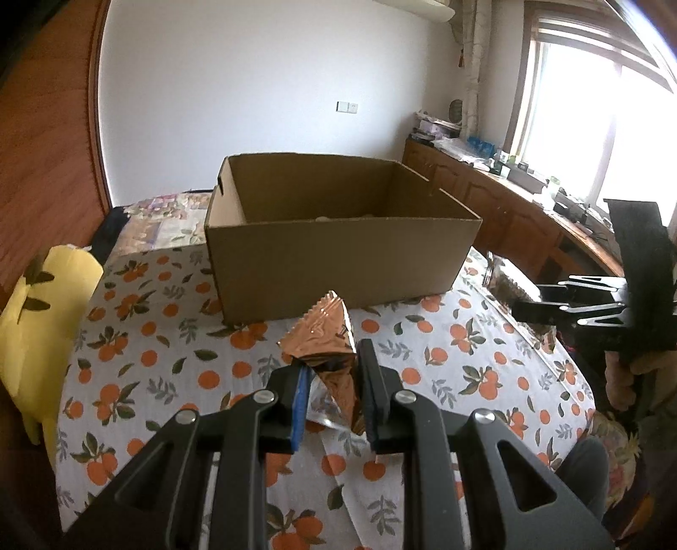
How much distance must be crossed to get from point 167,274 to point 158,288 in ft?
0.095

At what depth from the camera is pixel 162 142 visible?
1.381 metres

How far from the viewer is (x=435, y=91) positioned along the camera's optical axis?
1727 millimetres

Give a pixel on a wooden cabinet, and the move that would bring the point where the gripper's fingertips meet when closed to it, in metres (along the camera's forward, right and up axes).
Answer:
(508, 212), offset (1.098, 0.989, 0.431)

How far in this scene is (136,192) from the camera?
152.1cm

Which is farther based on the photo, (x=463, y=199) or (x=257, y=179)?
(x=463, y=199)

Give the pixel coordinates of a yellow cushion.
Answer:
(51, 317)

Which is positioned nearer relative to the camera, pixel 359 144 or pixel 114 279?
pixel 114 279

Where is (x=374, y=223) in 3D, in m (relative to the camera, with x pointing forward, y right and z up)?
(0.229, 0.034, 0.052)

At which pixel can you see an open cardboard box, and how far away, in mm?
(339, 254), 242 mm

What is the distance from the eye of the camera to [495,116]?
143.0cm

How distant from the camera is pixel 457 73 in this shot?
1607 millimetres

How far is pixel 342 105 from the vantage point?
1.673 meters

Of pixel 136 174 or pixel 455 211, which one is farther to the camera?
pixel 136 174

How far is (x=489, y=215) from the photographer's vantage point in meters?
1.378

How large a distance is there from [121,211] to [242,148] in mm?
1146

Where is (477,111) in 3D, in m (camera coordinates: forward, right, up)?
(1.532, 1.125, 1.353)

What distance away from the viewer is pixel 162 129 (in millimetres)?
1318

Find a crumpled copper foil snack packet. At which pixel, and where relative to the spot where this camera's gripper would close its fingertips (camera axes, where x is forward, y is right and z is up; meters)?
(324, 334), offset (-0.026, -0.005, 0.013)

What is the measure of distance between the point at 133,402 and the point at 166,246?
0.725 metres

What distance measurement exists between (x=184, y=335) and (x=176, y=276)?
0.108 metres
